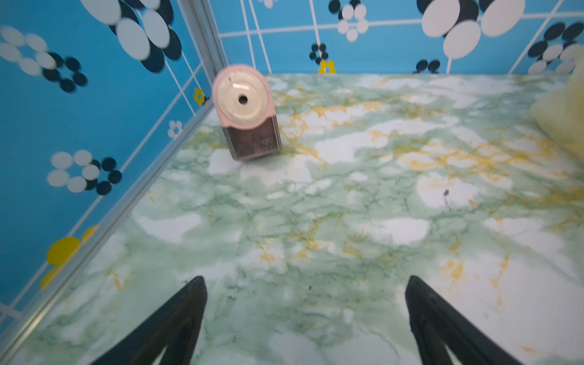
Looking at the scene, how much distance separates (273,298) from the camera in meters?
0.15

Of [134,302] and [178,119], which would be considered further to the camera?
[178,119]

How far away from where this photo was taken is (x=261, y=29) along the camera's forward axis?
1.307 ft

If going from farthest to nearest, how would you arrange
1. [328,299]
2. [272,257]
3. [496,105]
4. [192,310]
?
[496,105]
[272,257]
[328,299]
[192,310]

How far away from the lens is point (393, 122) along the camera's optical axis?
0.924 ft

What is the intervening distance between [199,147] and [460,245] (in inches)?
11.96

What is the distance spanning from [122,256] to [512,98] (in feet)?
1.69

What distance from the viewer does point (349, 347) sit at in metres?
0.13

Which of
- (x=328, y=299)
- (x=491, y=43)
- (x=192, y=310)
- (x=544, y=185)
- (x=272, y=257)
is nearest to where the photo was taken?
(x=192, y=310)

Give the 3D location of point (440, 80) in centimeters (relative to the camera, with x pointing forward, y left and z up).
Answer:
(34.8, -23.2, 14.1)

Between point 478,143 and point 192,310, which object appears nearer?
point 192,310

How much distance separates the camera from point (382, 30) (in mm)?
370

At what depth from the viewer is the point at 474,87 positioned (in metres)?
0.33

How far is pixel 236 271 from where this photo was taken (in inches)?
6.65

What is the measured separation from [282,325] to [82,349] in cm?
13.9

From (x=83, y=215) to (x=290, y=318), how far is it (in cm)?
27.6

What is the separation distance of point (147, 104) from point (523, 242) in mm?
470

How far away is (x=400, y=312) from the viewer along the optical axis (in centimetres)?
14.3

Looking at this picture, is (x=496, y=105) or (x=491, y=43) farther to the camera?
(x=491, y=43)

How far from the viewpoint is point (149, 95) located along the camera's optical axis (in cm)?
31.6

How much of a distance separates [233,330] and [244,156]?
146 millimetres

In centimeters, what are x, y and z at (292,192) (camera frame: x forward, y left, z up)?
(21.7, 1.1, -2.2)

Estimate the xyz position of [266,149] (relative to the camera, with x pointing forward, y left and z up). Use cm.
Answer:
(22.6, 4.1, 2.1)
